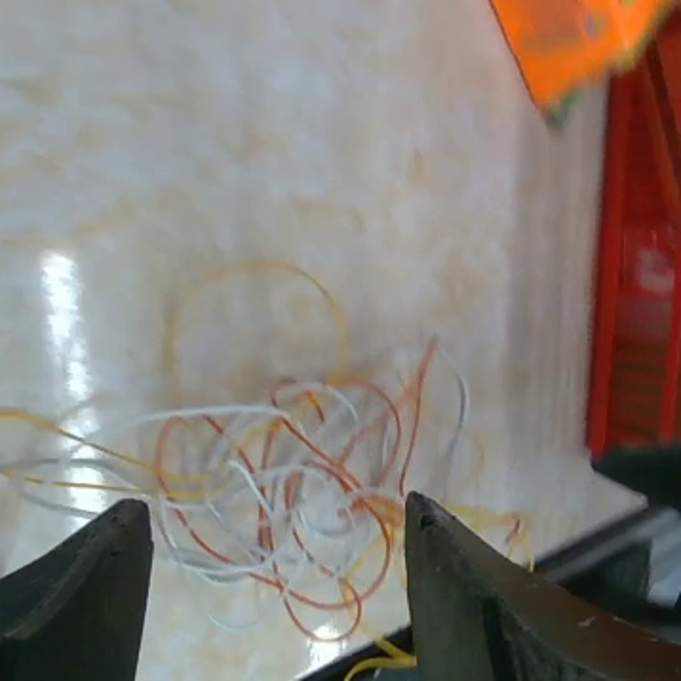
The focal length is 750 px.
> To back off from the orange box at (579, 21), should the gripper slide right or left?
left
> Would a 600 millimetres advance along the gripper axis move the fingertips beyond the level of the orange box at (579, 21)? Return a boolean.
True
